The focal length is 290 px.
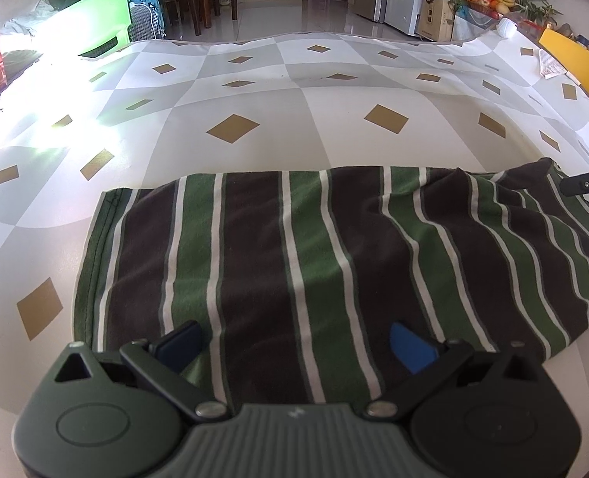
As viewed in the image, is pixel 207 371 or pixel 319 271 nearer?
pixel 207 371

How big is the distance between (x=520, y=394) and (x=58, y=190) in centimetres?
40.5

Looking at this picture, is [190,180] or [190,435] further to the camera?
[190,180]

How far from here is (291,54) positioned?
1.699 feet

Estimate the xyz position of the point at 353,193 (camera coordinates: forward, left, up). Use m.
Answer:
(0.200, -0.042, 0.032)

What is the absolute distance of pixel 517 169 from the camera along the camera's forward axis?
8.82 inches

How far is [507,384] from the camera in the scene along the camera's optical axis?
5.5 centimetres

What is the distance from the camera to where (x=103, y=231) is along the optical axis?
0.184m

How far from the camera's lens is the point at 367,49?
57.3 centimetres

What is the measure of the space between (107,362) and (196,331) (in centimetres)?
5.5

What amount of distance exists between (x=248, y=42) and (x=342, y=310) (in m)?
0.754

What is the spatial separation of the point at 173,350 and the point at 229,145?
0.696ft

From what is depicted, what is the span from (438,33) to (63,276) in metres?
2.210

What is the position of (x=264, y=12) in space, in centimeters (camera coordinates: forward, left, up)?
(225.5, 30.4, 230.1)

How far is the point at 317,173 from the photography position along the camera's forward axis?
210mm

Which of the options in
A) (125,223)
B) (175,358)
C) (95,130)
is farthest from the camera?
(95,130)

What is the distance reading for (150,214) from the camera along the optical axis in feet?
0.631

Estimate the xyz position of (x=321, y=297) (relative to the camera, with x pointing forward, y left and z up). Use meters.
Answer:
(0.158, -0.015, -0.033)

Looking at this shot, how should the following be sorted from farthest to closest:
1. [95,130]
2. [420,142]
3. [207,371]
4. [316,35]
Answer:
[316,35]
[95,130]
[420,142]
[207,371]

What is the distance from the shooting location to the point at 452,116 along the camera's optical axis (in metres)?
0.313

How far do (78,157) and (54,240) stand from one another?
157 millimetres

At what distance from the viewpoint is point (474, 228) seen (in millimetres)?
181

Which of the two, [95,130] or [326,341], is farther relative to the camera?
[95,130]
